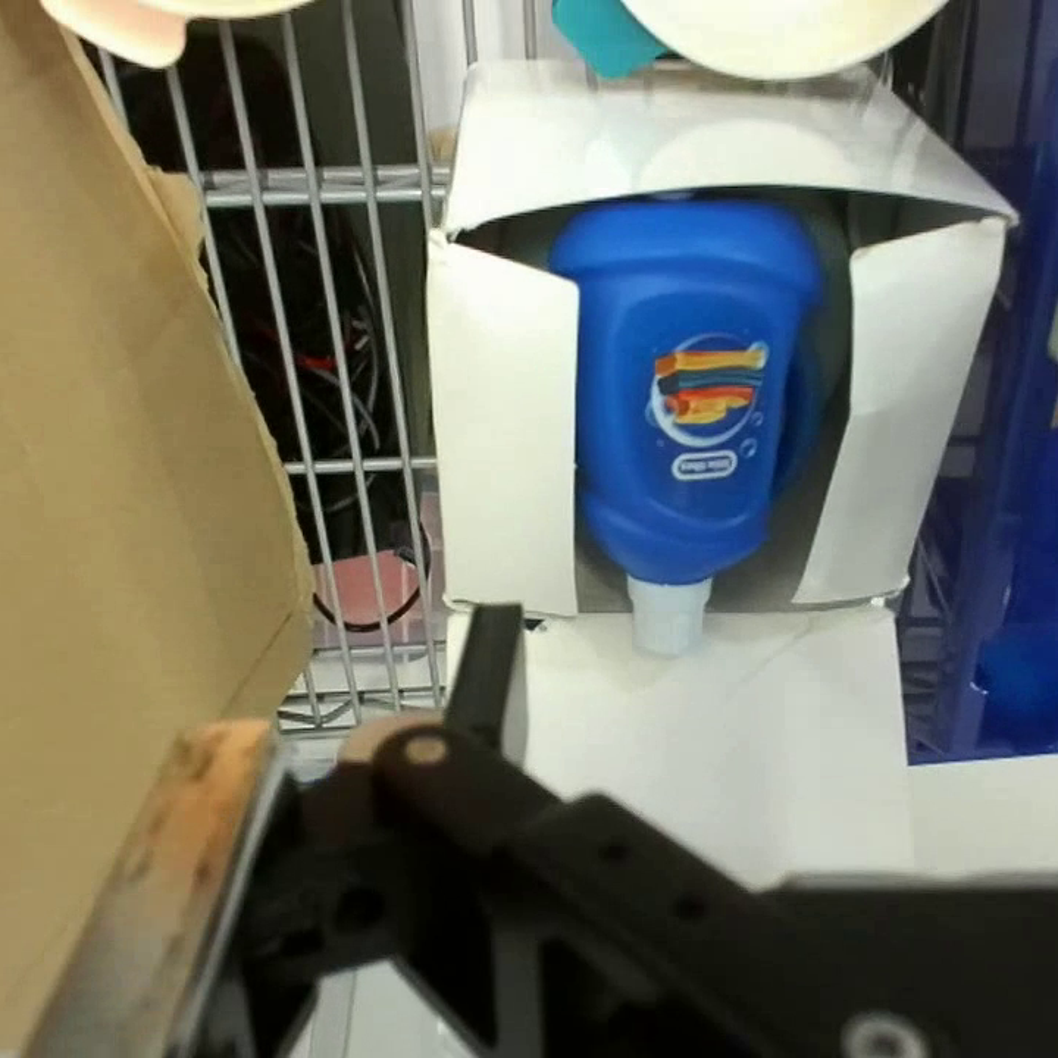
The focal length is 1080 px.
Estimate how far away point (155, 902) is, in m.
0.091
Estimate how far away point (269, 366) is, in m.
0.429
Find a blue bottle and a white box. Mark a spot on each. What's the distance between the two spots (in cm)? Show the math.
Blue bottle: pixel (692, 337), depth: about 26.6 cm
White box: pixel (501, 426), depth: about 28.5 cm
Gap across the image: about 5.3 cm
Depth gap = 28.5 - 26.6 = 1.9 cm
Straight-line distance = sqrt(gap across the image^2 + depth gap^2) = sqrt(5.3^2 + 1.9^2) = 5.6 cm
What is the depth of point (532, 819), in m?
0.096
